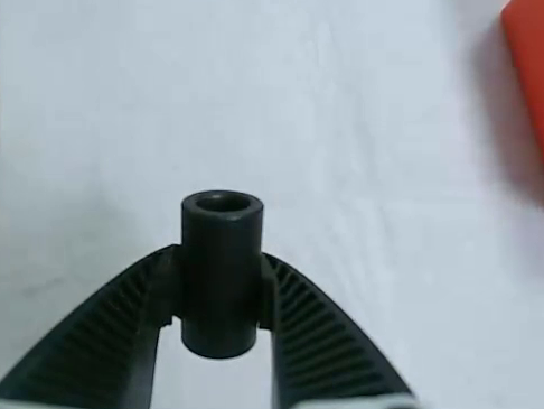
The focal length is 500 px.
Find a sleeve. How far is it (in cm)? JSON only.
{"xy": [219, 226], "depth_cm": 12.0}
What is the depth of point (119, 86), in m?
0.23
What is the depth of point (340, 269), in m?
0.20
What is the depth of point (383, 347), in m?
0.20
